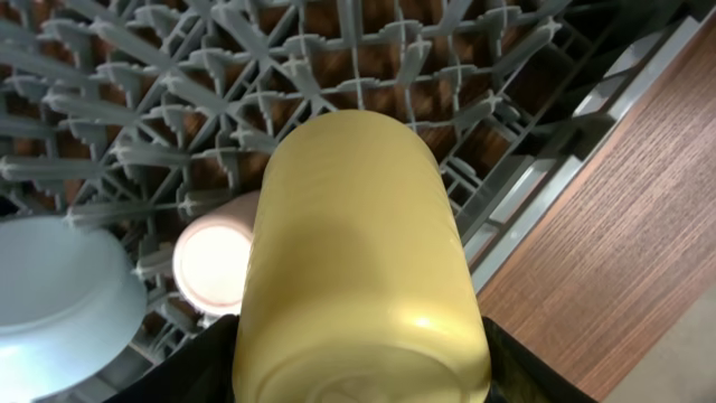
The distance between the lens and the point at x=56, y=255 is 224 millimeters.
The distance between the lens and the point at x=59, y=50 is 296 millimeters.
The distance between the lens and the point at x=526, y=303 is 313 millimeters.
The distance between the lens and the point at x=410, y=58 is 225 millimeters.
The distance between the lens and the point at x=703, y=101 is 295 millimeters.
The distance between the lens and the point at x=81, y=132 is 282 millimeters.
